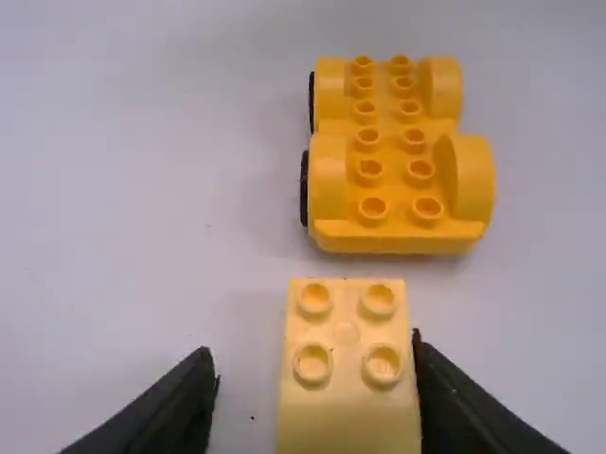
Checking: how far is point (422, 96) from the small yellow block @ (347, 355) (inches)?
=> Approx. 4.2in.
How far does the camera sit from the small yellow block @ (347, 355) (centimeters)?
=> Approx. 8.9cm.
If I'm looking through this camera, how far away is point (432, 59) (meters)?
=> Approx. 0.144m.
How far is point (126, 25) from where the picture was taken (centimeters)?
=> Approx. 23.7cm.
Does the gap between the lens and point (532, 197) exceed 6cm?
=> Yes.
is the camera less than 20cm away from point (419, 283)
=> Yes.
